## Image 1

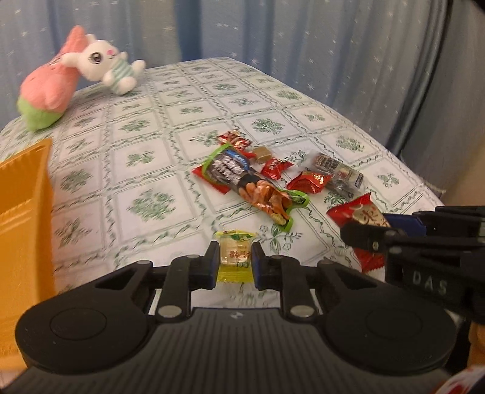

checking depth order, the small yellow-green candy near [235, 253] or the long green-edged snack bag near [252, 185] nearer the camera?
small yellow-green candy

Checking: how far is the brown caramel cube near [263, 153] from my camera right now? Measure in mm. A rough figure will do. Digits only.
280

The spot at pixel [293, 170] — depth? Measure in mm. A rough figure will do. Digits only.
278

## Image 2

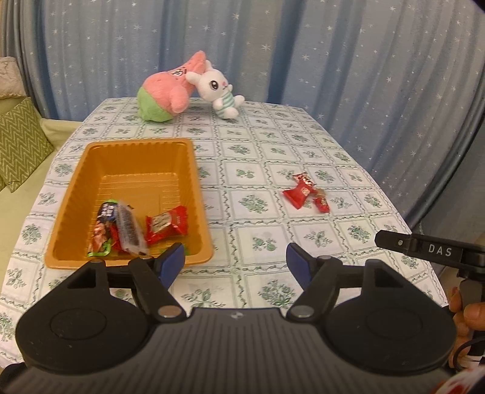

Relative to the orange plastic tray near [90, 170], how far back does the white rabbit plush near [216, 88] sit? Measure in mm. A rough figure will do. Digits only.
233

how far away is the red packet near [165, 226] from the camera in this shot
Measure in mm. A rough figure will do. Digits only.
305

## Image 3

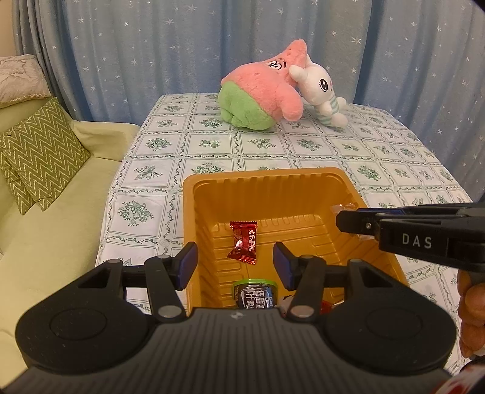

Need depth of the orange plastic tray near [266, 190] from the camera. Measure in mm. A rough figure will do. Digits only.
279

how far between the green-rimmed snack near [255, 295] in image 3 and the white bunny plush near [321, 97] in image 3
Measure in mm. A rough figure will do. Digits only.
420

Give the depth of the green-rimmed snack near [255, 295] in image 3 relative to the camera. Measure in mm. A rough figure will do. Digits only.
211

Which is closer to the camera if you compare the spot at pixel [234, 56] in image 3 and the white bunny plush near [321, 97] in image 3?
white bunny plush near [321, 97] in image 3

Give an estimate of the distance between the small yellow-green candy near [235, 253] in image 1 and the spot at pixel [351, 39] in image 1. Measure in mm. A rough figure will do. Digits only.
1036

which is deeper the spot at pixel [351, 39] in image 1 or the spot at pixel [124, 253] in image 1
spot at pixel [351, 39] in image 1

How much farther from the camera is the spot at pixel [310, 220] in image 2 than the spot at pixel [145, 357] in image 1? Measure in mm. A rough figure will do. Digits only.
360

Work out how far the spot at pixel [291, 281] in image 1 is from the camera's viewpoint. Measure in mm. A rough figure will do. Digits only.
79

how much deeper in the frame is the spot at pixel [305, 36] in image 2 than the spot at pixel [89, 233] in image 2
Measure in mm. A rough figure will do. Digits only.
408

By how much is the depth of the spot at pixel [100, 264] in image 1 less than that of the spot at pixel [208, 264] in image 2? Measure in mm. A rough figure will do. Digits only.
128

